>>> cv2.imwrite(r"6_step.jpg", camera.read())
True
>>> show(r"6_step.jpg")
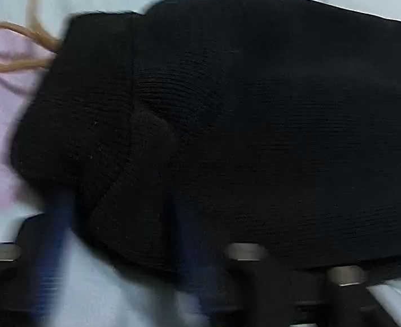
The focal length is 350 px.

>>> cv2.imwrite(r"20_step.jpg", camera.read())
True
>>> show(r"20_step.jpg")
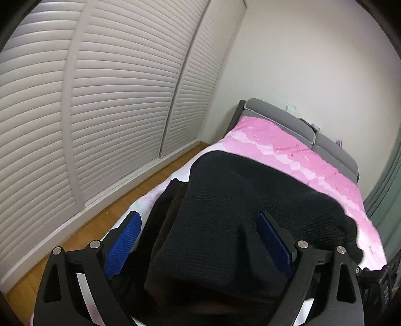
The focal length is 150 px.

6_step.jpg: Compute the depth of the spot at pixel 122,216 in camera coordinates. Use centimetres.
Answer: Looks like 11.2 centimeters.
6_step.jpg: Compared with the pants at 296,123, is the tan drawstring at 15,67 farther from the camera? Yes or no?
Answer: yes
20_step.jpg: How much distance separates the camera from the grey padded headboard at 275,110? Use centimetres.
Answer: It's roughly 148.6 centimeters from the lens.
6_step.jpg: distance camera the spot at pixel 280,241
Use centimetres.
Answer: Close to 11.9 centimeters.
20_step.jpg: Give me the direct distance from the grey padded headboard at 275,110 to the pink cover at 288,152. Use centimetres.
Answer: About 72.8 centimeters, straight-line.
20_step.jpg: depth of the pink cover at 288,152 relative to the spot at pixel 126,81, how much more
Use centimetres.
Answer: The pink cover at 288,152 is farther by 36.8 centimeters.
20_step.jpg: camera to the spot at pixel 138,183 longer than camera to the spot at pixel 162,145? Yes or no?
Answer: no
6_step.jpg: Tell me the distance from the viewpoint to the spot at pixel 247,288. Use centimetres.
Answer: Depth: 7.9 centimeters.
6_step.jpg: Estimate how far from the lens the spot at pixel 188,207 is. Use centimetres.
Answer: Roughly 11.0 centimeters.
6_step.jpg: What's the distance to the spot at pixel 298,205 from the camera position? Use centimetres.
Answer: About 12.4 centimeters from the camera.
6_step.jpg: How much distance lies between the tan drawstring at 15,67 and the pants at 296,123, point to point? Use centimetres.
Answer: It comes to 14.2 centimeters.
